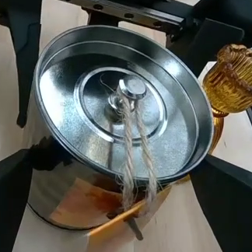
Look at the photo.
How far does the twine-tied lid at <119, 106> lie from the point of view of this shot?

10.7 cm

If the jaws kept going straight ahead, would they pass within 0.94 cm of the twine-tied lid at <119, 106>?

No

